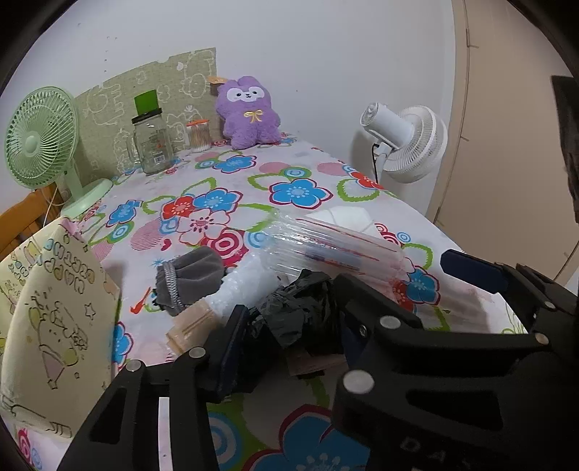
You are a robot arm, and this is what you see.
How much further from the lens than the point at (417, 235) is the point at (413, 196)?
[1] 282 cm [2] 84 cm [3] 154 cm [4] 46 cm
2
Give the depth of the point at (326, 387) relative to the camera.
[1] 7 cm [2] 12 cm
2
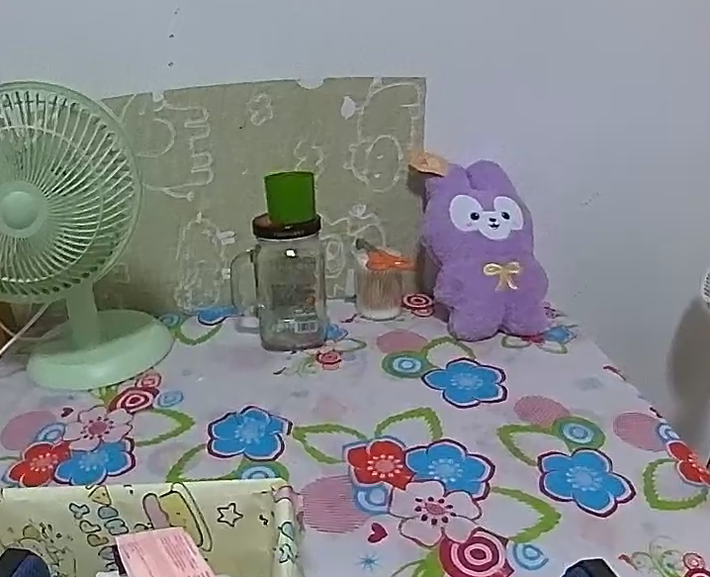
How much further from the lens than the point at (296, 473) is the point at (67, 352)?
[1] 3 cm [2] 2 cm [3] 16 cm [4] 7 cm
3
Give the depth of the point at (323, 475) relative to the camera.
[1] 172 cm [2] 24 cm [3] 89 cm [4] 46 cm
4
